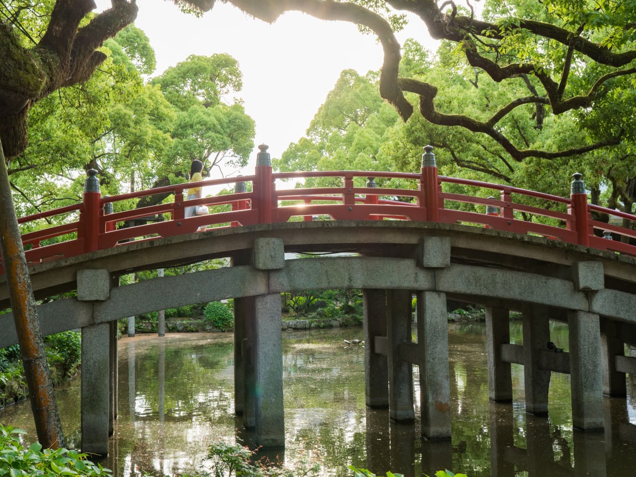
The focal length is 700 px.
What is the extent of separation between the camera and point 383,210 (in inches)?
444

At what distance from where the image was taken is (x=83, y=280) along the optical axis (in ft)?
32.3

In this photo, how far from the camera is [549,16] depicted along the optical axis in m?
16.1

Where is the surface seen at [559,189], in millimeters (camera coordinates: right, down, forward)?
(6136, -1269, 18221)

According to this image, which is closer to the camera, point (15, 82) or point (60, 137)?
point (15, 82)

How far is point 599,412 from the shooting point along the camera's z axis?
470 inches

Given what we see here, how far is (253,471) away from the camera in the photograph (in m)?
7.15

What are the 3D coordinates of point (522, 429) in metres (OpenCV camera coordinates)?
(3.46, 3.24, 12.25)

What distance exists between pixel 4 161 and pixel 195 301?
3.78m

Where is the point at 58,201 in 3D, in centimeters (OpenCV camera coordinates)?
(-769, -108, 2043)

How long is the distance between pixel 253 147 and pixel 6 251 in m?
27.3

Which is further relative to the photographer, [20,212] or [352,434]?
[20,212]

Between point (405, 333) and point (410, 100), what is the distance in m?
11.8

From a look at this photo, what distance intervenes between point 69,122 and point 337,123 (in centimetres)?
2770

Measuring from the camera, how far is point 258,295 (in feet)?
34.8

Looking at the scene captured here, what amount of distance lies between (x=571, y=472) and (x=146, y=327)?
24.7 metres

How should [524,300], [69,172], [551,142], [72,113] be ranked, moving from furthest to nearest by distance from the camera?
[69,172]
[551,142]
[72,113]
[524,300]

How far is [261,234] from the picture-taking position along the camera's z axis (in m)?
10.7

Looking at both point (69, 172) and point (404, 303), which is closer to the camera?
point (404, 303)

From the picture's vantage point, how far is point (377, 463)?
9.91 meters

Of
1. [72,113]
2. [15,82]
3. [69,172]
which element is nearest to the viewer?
[15,82]

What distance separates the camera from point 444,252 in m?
11.3

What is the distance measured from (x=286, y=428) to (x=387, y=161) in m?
12.8
